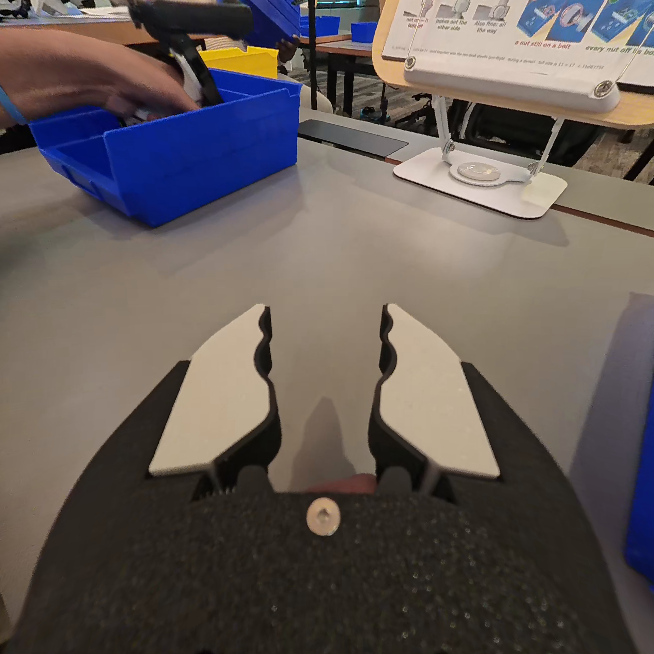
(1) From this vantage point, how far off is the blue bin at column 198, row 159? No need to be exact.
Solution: That's 33 cm.
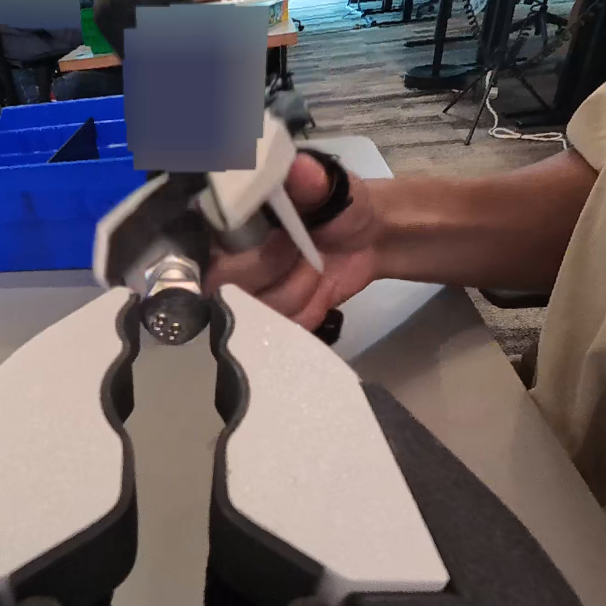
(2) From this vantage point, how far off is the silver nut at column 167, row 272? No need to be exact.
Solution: That's 13 cm.
